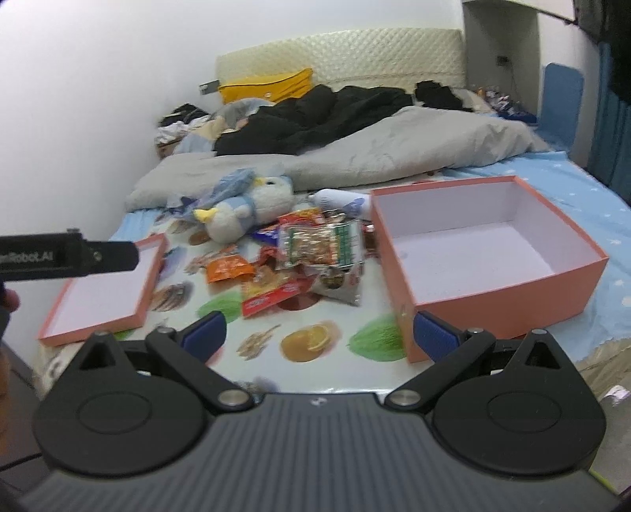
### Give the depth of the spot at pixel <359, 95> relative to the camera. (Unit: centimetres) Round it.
Estimated at 111 cm.

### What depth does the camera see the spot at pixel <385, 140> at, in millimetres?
It's 860 mm away.

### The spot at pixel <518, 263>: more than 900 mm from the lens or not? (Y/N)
N

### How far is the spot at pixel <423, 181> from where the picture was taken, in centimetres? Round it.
78 cm from the camera.

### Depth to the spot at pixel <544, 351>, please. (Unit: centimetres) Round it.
Estimated at 7 cm.

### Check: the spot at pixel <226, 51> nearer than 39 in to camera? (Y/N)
N

